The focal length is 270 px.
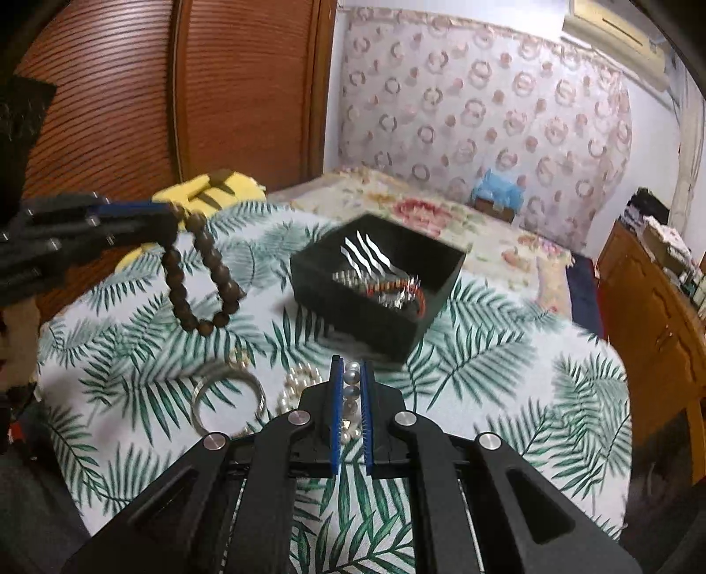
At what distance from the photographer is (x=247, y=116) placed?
85.0 cm

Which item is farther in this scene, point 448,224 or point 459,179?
point 459,179

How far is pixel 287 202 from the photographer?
0.96m

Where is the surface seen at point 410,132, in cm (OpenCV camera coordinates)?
(44.7, -126.5, 177.4)

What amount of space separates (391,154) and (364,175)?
2.686 ft

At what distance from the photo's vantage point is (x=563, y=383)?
20.9 cm

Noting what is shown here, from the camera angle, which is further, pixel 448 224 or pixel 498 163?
pixel 498 163

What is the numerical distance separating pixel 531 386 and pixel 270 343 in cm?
25.0

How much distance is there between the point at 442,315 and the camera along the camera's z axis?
27.2 centimetres

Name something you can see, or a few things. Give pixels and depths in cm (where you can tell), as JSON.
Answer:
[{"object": "leaf-print cover", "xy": [507, 375], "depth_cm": 21.9}, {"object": "brown bead bracelet", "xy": [200, 282]}]

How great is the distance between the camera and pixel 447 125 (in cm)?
161.4

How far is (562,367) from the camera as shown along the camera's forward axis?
224mm

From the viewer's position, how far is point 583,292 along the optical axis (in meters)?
0.82

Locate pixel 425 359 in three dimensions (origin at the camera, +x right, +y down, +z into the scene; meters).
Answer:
(0.065, 0.055, 0.232)

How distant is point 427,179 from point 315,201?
1.27 meters

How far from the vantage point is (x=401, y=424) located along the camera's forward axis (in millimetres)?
76

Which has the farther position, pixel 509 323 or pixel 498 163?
pixel 498 163

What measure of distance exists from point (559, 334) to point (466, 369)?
0.16 meters
